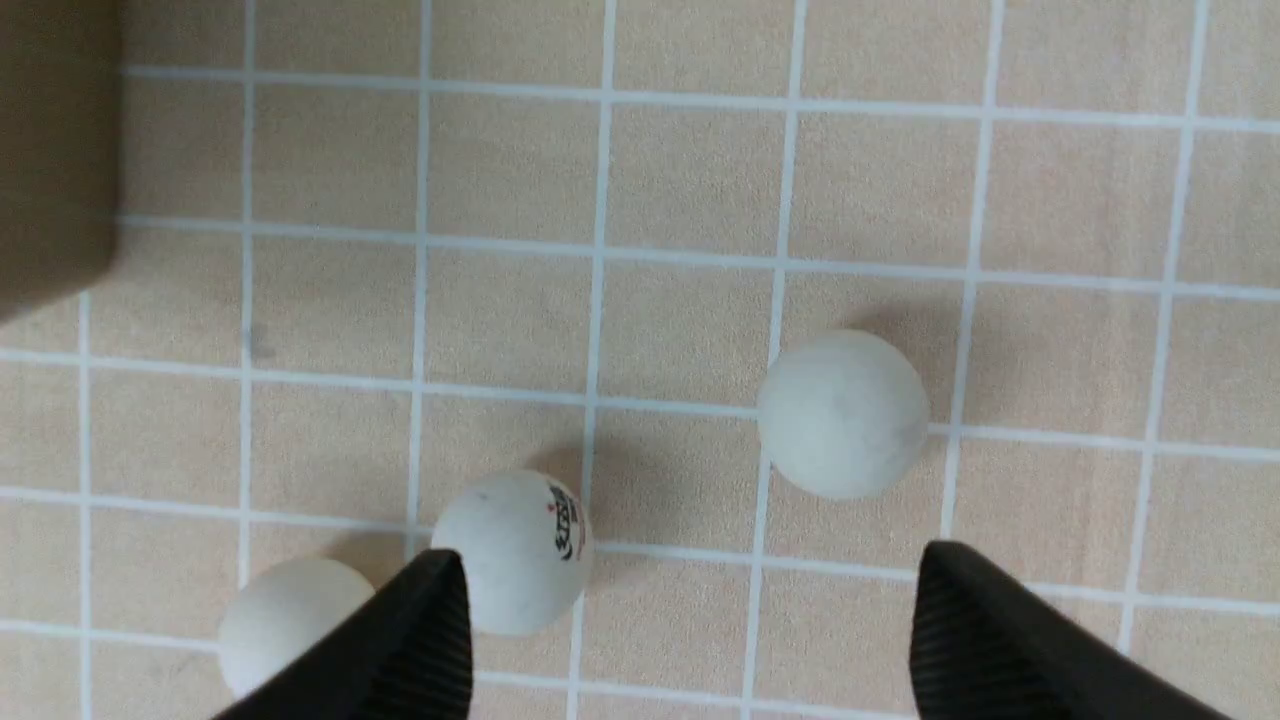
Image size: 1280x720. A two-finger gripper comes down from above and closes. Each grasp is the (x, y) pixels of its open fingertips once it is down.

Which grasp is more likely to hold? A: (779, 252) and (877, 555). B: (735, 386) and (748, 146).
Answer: A

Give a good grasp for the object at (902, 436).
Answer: [[732, 471], [939, 332]]

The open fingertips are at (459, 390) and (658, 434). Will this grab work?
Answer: No

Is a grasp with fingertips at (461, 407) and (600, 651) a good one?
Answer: Yes

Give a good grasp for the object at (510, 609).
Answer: [[461, 574], [622, 473]]

